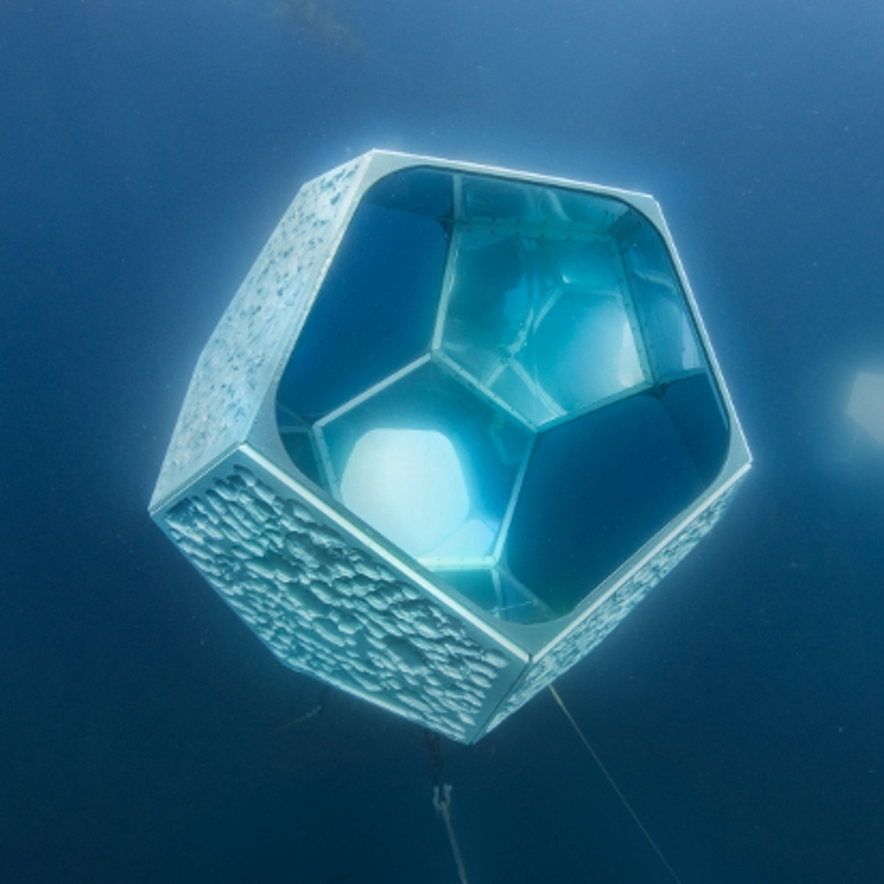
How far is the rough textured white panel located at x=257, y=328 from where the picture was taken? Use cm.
433.4
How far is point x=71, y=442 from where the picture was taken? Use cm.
611.8
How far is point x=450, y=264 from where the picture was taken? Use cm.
606.9
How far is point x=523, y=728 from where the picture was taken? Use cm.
629.3
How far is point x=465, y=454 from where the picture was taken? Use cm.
633.3
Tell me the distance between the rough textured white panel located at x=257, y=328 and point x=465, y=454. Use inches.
90.9
